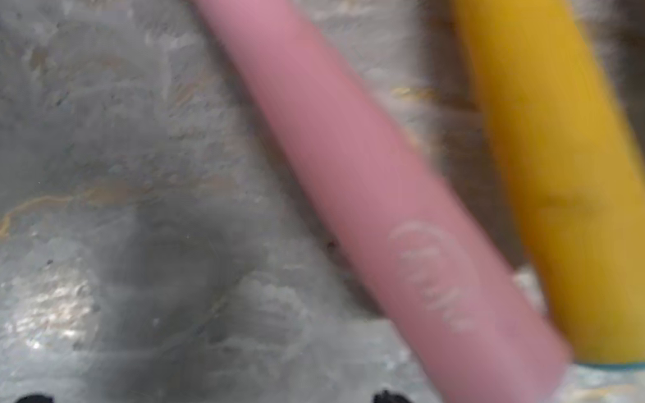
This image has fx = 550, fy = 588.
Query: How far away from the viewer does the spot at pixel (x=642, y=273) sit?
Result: ~11.8 cm
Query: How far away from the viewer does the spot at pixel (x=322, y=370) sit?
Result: ~14.8 cm
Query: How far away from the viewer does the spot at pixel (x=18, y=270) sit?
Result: ~12.8 cm
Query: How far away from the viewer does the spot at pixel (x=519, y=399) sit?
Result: ~11.4 cm
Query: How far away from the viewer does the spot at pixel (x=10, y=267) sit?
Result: ~12.7 cm
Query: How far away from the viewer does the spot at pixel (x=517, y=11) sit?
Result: ~11.8 cm
